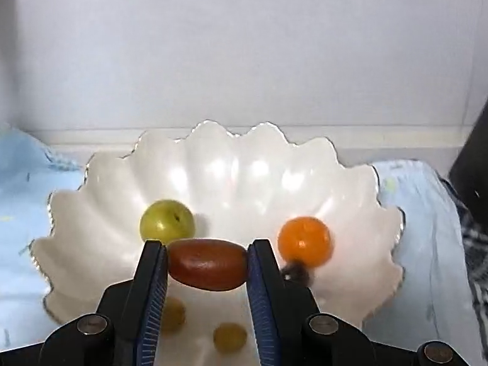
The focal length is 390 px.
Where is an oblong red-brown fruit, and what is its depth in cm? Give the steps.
Position in the image: (208, 264)
Opposite edges: (207, 238), (207, 291)
Span in the image = 291 - 238 = 53 px
Physical span ≈ 1.7 cm
Distance from the camera = focal length * physical span / span in the image = 390 * 1.7 / 53 = 12.5 cm
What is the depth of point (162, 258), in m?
0.113
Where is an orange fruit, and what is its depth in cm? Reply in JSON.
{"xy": [305, 240], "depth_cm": 29.5}
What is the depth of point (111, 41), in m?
0.387
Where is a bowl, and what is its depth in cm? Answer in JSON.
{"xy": [70, 211], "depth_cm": 32.0}
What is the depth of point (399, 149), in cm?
39.7
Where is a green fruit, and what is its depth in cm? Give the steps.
Position in the image: (167, 220)
Opposite edges: (139, 221), (194, 221)
Span in the image = 194 - 139 = 55 px
Physical span ≈ 4.6 cm
Distance from the camera = focal length * physical span / span in the image = 390 * 4.6 / 55 = 32.6 cm
